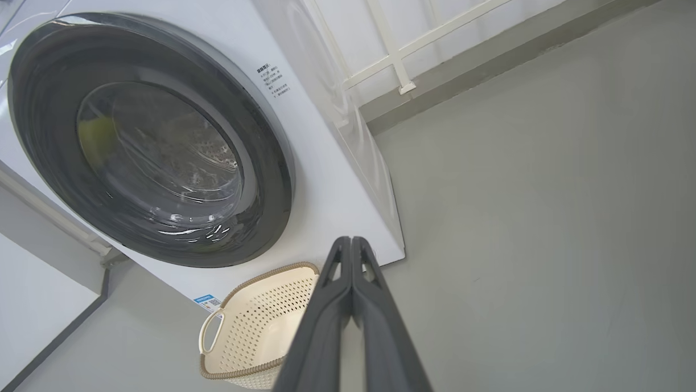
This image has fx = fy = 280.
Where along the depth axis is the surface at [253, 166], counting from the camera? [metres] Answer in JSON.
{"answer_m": 0.439}

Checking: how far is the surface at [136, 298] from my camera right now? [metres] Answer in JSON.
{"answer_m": 1.256}

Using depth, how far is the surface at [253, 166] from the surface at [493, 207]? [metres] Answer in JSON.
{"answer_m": 0.509}

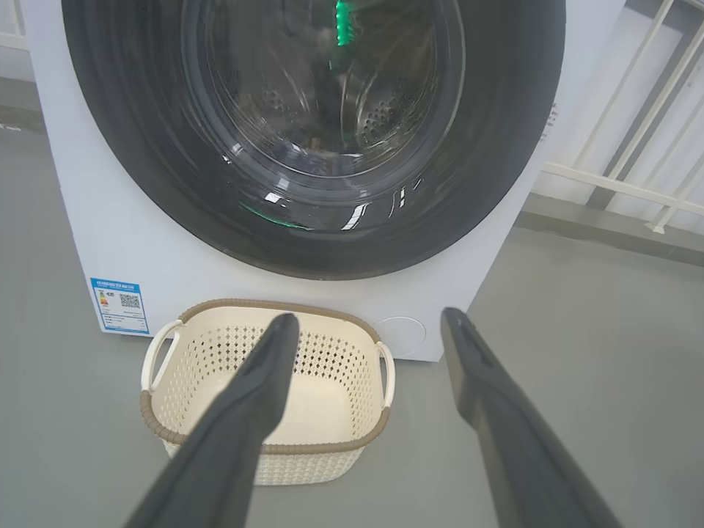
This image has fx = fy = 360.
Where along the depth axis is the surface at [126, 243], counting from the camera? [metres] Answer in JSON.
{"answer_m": 0.491}

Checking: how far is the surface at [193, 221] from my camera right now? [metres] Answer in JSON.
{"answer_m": 0.439}

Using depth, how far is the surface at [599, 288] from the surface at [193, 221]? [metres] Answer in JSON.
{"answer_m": 1.170}

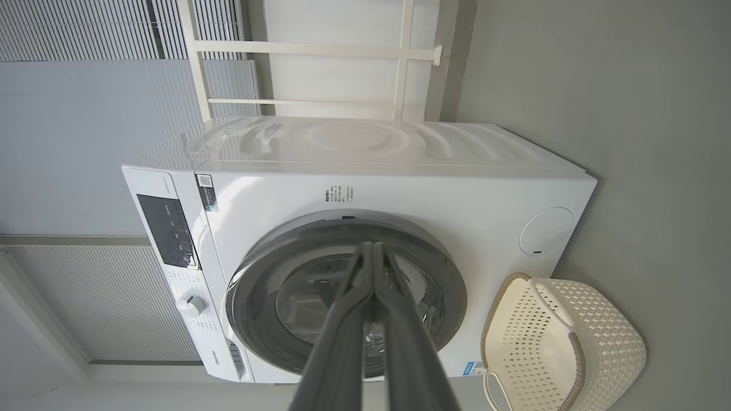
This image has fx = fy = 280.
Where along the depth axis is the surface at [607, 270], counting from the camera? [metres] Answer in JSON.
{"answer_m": 0.465}

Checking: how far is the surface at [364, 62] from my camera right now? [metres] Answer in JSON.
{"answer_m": 1.098}

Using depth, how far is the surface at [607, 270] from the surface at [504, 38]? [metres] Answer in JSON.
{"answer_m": 0.678}

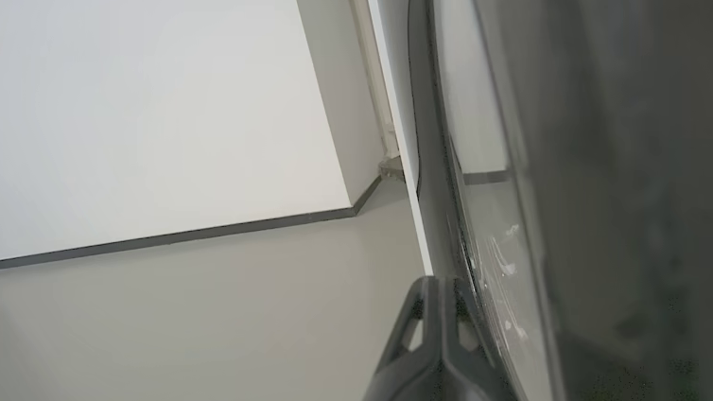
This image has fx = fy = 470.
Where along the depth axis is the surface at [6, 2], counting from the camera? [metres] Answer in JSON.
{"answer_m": 1.633}

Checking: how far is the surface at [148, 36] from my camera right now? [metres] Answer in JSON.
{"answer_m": 1.559}

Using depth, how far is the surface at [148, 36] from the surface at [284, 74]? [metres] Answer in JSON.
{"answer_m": 0.441}

